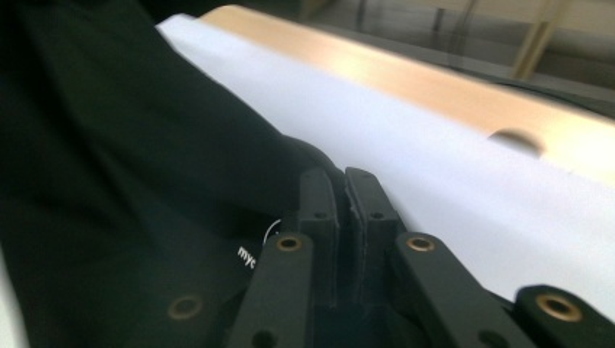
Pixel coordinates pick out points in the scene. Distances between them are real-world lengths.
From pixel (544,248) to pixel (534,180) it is 6 cm.
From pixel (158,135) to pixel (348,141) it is 18 cm.
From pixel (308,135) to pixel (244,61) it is 17 cm.
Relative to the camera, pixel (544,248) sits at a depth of 23 cm.
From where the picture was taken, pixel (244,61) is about 42 cm away.
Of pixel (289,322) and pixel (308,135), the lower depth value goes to pixel (289,322).
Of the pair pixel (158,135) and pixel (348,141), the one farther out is pixel (348,141).
